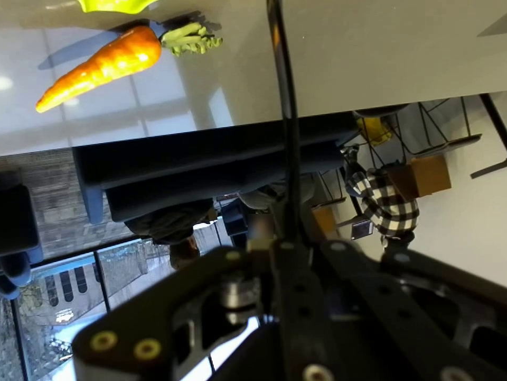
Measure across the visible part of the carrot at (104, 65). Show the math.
Actual size: about 12.9 cm
Opposite edges: (41, 97), (158, 39)
Size in pixels = sqrt((158 - 41)^2 + (97 - 39)^2) = 131 px
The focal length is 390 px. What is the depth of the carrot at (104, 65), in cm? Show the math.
Distance = focal length * actual size / size in pixels = 390 * 12.9 / 131 = 38.4 cm
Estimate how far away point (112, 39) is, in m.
0.402
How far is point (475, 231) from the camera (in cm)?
352.4
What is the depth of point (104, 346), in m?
0.083
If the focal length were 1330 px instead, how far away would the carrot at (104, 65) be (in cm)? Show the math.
Distance = focal length * actual size / size in pixels = 1330 * 12.9 / 131 = 131.0 cm
